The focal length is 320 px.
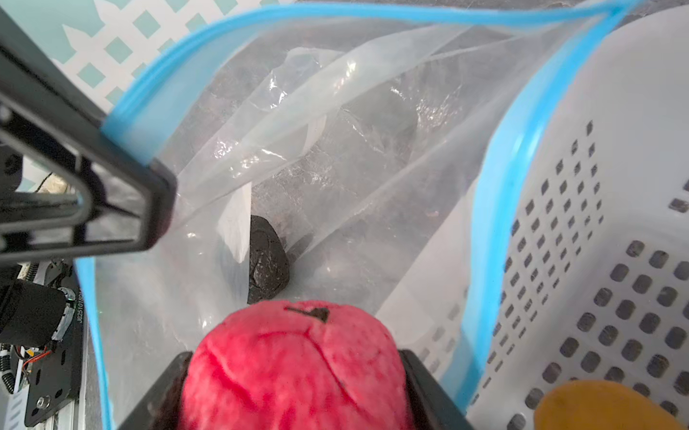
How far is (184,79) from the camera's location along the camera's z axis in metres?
0.064

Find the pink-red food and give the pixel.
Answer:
[292,395]

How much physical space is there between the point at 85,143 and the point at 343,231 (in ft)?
0.753

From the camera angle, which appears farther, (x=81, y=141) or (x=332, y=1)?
(x=332, y=1)

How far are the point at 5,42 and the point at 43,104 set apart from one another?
22 mm

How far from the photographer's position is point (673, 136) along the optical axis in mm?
168

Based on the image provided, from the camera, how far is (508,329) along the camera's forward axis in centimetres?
18.2

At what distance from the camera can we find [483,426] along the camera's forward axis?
0.655ft

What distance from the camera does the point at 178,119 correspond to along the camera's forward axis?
0.066 m

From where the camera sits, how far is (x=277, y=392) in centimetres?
6.7

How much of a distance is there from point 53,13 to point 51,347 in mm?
416

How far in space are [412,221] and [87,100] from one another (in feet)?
0.744

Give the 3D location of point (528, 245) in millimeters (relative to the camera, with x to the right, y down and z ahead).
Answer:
(80, 12, 160)

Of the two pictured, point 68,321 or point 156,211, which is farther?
point 68,321

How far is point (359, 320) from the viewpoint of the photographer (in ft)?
0.274

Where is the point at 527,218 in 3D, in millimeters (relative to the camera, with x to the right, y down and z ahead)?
(75, 0, 150)

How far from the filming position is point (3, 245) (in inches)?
2.39

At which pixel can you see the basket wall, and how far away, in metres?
(642,165), 0.181 metres

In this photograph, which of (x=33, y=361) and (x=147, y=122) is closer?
(x=147, y=122)
